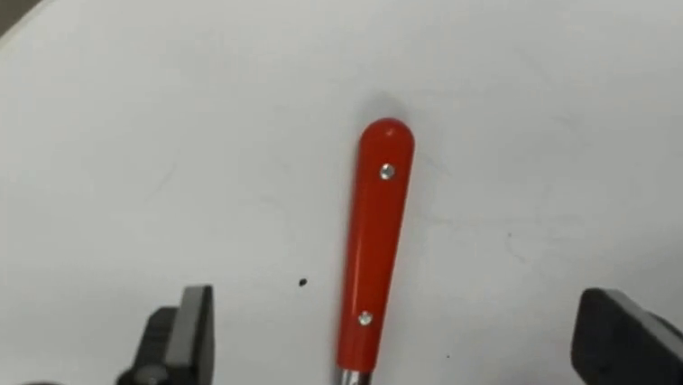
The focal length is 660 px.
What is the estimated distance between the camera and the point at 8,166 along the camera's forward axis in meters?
0.213

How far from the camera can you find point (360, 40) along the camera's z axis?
220 millimetres

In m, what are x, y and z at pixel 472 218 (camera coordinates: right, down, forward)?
(0.044, 0.009, 0.233)

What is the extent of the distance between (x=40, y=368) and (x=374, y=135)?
144 millimetres

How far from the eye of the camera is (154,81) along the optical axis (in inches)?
8.44

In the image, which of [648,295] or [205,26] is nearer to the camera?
[205,26]

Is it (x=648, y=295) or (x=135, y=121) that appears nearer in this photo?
(x=135, y=121)

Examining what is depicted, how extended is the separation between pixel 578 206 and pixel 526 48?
0.185ft

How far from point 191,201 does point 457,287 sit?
98 millimetres

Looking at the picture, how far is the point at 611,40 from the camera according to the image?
22.9 centimetres

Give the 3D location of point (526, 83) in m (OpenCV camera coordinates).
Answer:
(0.060, -0.035, 0.228)

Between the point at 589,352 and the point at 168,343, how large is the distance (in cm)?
9.8

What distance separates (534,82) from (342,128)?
64mm

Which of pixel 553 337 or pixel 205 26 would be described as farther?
pixel 553 337

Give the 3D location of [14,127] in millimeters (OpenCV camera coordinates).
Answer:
(-108, -22, 212)

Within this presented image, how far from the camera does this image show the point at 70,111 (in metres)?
0.213

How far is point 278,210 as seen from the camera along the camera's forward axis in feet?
0.740

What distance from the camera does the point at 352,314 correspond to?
8.93 inches

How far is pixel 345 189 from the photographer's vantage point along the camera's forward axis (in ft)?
0.744

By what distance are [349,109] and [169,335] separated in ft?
0.383

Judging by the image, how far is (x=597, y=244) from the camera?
23.9 centimetres
